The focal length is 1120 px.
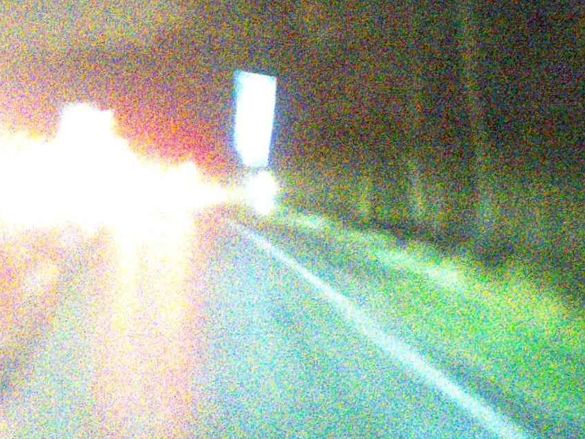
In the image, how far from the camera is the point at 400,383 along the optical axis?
754 cm

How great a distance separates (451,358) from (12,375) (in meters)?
3.19

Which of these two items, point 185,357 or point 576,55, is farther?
point 576,55

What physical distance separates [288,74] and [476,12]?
6811 mm

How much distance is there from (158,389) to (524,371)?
8.56 feet

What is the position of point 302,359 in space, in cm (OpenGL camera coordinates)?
(7, -98, -838)

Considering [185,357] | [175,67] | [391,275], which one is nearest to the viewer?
[185,357]

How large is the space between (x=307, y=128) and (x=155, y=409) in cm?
2661

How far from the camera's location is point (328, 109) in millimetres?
32990

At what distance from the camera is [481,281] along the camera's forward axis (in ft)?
41.7

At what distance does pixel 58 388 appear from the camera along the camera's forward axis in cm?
710

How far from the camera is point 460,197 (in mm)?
28527

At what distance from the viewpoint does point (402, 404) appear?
700 cm

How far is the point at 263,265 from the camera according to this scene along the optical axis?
109ft

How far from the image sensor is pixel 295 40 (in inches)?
1289

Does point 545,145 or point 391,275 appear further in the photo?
point 545,145

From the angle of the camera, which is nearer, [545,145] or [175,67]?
[545,145]

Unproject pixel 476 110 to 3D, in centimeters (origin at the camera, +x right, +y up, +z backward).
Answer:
(450, 256, -2804)

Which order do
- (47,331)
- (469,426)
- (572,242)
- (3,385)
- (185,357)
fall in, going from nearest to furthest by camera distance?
(469,426), (3,385), (185,357), (47,331), (572,242)

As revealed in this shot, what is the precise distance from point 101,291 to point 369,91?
2518cm

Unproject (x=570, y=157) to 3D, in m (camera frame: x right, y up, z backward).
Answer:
(4.59, 0.99, -19.09)

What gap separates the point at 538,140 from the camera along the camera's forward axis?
19.0m

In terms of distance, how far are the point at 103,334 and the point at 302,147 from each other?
2391 centimetres
